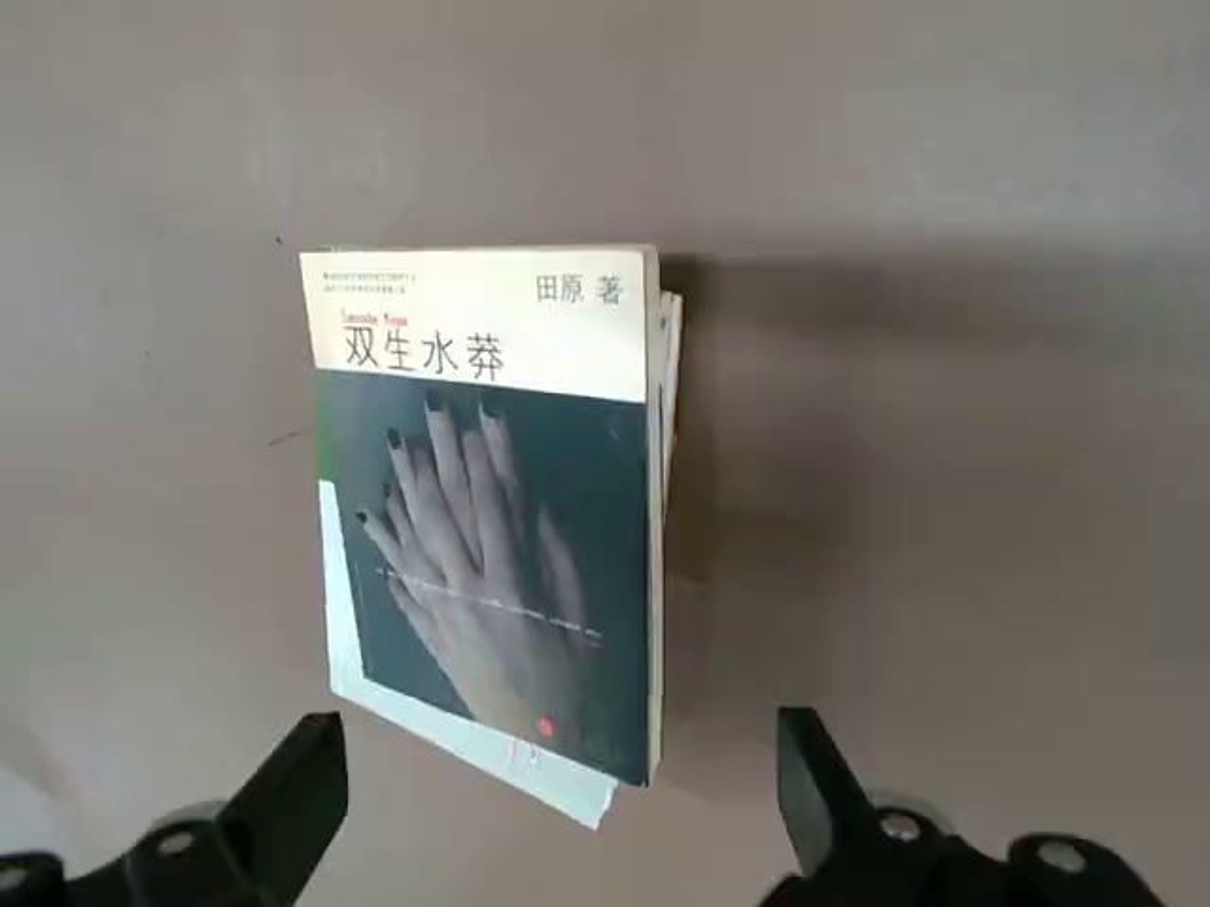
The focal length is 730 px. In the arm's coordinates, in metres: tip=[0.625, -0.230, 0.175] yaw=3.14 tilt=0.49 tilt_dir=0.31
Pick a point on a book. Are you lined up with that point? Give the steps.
Book: pixel (498, 382)
Where the gripper would land: (773, 492)
Gap right in the image: about -0.093 m
Gap up in the image: about 0.049 m
Image right, in the arm's axes = (cos(yaw), sin(yaw)) = (cos(3.14), sin(3.14)) = (-1.000, 0.002)
Image up, in the arm's axes = (-sin(yaw), cos(yaw)) = (-0.002, -1.000)
Move = gap right * image right + gap up * image up = -0.093 * (-1.000, 0.002) + 0.049 * (-0.002, -1.000) = (0.093, -0.049) m
New position = tip + move = (0.625, -0.230) + (0.093, -0.049) = (0.718, -0.279) m
Distance to move = sqrt(0.093^2 + (-0.049)^2) = 0.105 m
Lined up (within 0.02 m)? 0.105 >= 0.02, so no
